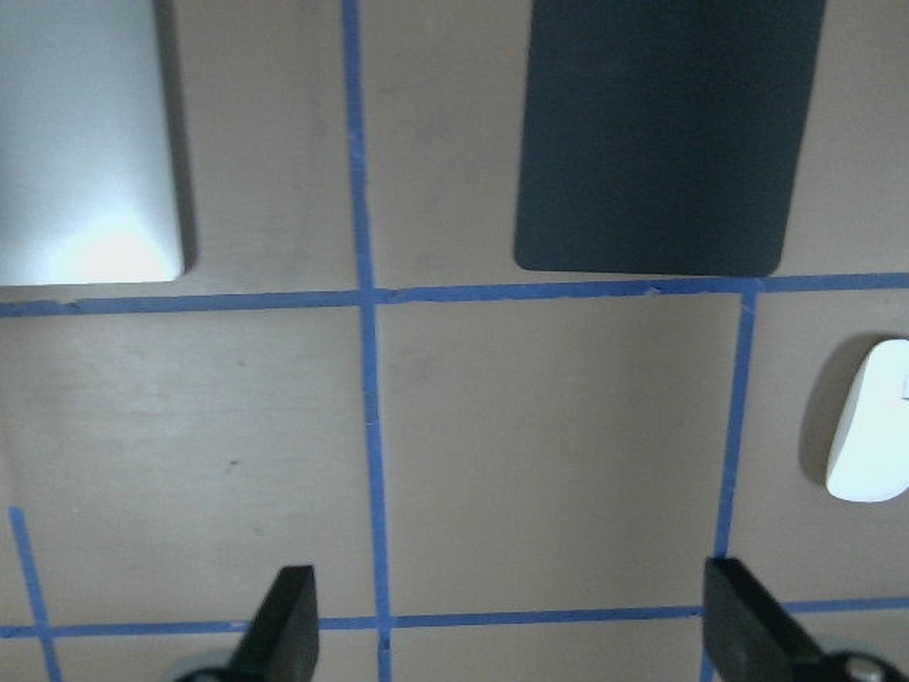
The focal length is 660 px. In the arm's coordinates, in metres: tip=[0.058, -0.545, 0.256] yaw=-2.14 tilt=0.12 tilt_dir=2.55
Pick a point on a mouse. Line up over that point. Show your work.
Mouse: pixel (869, 453)
Spot straight below the gripper: (478, 343)
Error right in the picture ≈ 0.256 m
Error up in the picture ≈ -0.079 m
Picture right, in the arm's axes = (cos(yaw), sin(yaw)) = (cos(-2.14), sin(-2.14)) = (-0.539, -0.842)
Picture up, in the arm's axes = (-sin(yaw), cos(yaw)) = (0.842, -0.539)
Move = error right * picture right + error up * picture up = 0.256 * (-0.539, -0.842) + (-0.079) * (0.842, -0.539) = (-0.205, -0.173) m
Goal = tip + move = (0.058, -0.545) + (-0.205, -0.173) = (-0.147, -0.718) m
Length of the move = sqrt((-0.205)^2 + (-0.173)^2) = 0.268 m
Lined up before moving (within 0.02 m)? 0.268 >= 0.02, so no
